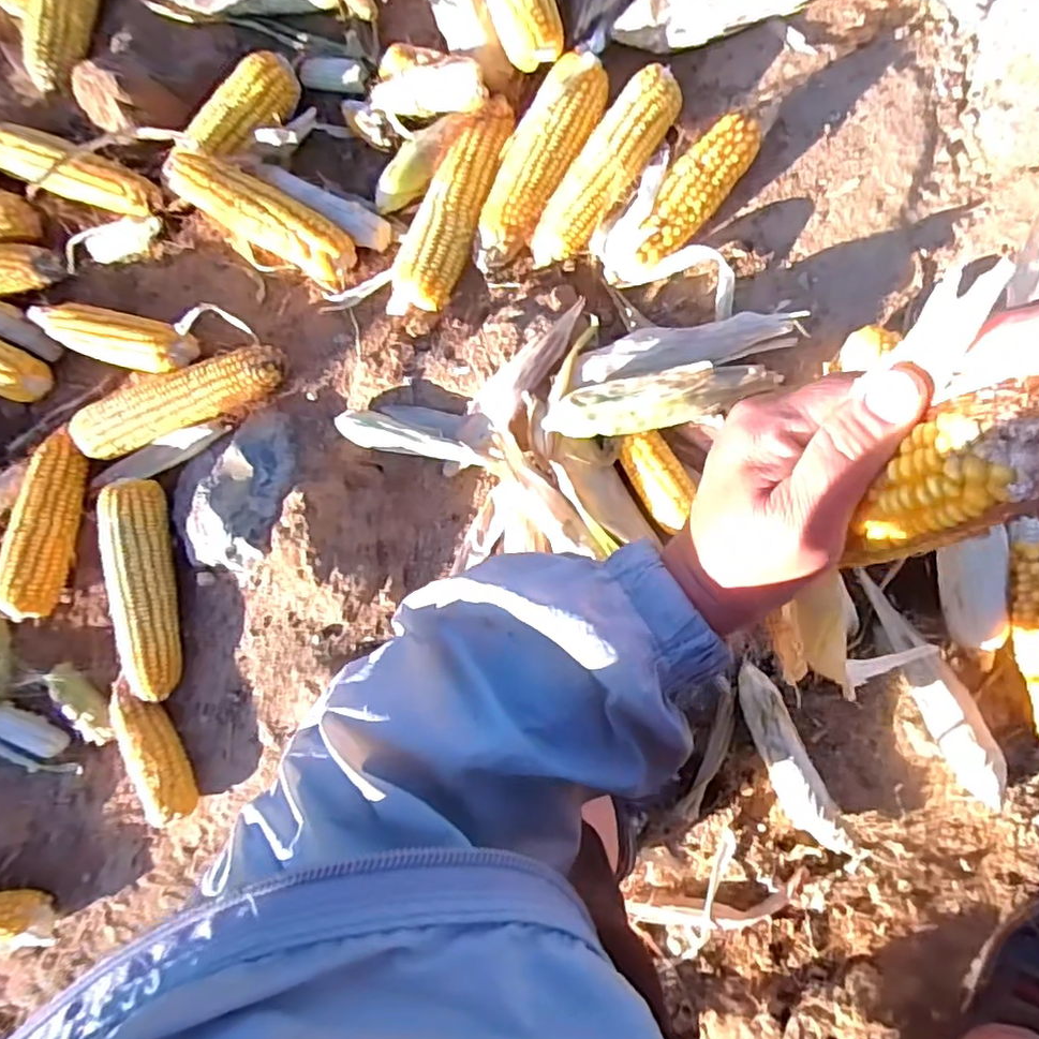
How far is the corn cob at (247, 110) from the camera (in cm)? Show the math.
Edges: (285, 57), (201, 154)
Real size ≈ 11.9 cm
Apparent size = √((285 - 201)² + (154 - 57)²) = 128 px
Focal length ≈ 670 px
Depth = focal length × real size / apparent size = 670 × 11.9 / 128 = 62.3 cm
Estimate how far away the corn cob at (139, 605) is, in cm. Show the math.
Edges: (127, 480), (162, 702)
Real size ≈ 19.7 cm
Apparent size = √((162 - 127)² + (702 - 480)²) = 225 px
Depth = focal length × real size / apparent size = 670 × 19.7 / 225 = 58.7 cm
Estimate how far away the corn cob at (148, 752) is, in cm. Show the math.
Edges: (121, 677), (180, 820)
Real size ≈ 13.6 cm
Apparent size = √((180 - 121)² + (820 - 677)²) = 155 px
Depth = focal length × real size / apparent size = 670 × 13.6 / 155 = 58.8 cm
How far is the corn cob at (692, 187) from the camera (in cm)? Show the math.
Edges: (751, 110), (640, 263)
Real size ≈ 15.6 cm
Apparent size = √((751 - 640)² + (263 - 110)²) = 189 px
Depth = focal length × real size / apparent size = 670 × 15.6 / 189 = 55.3 cm
